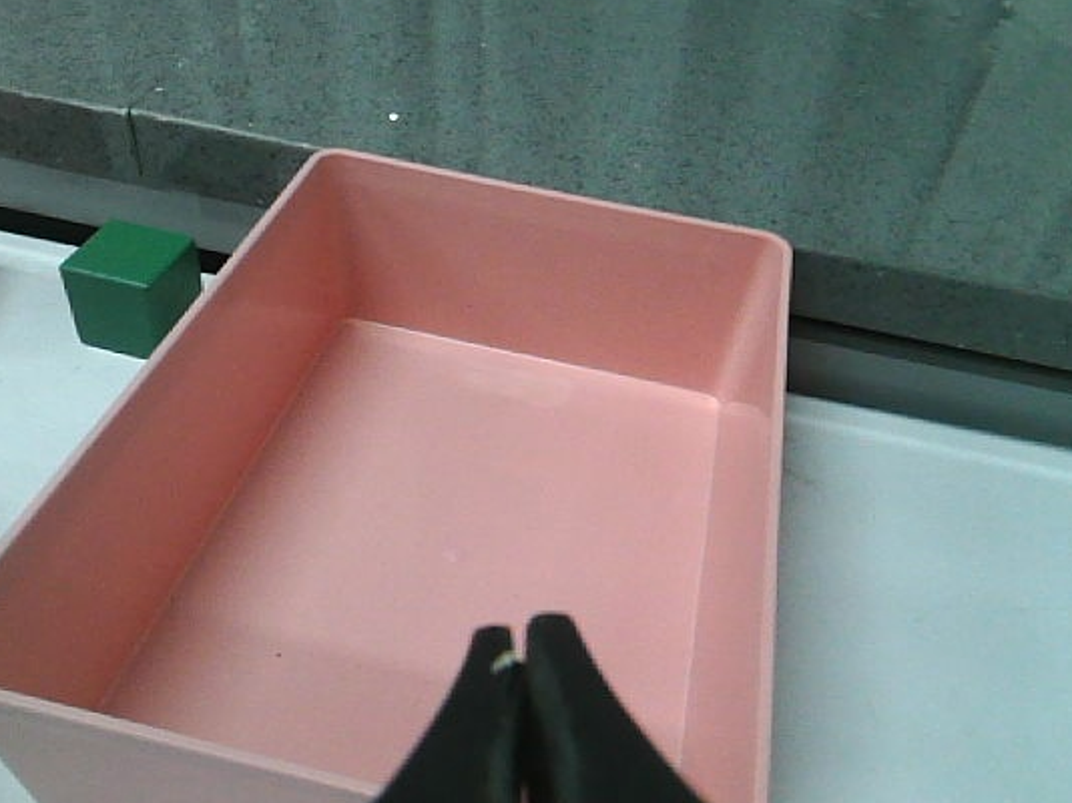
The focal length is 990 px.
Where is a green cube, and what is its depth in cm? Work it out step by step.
Location: (131, 280)
Endpoints: (114, 349), (142, 225)
Span in the image = sqrt((142 - 114)**2 + (349 - 225)**2) = 127 px
Actual span ~ 6.7 cm
Depth = focal length * actual span / span in the image = 990 * 6.7 / 127 = 52.2 cm
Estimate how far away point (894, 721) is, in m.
0.411
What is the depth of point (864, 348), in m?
0.534
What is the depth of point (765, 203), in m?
0.519
